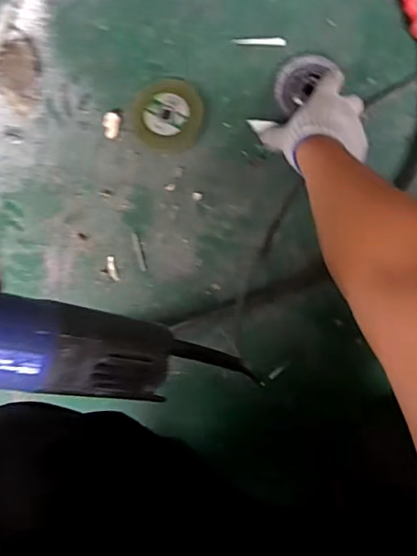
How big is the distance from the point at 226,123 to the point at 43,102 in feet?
0.879

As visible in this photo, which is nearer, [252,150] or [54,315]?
[54,315]

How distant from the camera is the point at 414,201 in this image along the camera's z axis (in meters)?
0.434

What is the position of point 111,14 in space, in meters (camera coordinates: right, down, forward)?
(-0.137, -0.373, 0.758)

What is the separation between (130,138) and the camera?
0.756 meters

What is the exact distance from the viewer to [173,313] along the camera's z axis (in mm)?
759

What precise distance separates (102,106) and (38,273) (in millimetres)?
258

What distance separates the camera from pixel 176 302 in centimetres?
75.9

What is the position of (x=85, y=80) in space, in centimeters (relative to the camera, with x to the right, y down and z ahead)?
(-17.7, -28.2, 76.4)

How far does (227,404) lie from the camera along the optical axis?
0.736m

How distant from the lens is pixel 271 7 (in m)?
0.741

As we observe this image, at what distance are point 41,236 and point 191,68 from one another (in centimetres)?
31.9

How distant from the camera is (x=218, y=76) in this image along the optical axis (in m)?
0.744

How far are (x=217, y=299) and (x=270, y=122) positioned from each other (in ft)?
0.828

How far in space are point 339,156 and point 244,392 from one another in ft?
1.181

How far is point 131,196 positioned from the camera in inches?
29.89

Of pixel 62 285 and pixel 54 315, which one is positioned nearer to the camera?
pixel 54 315

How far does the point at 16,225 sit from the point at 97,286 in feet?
0.484

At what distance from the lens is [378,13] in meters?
0.713

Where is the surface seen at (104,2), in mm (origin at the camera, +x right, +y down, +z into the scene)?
(-147, -390, 759)
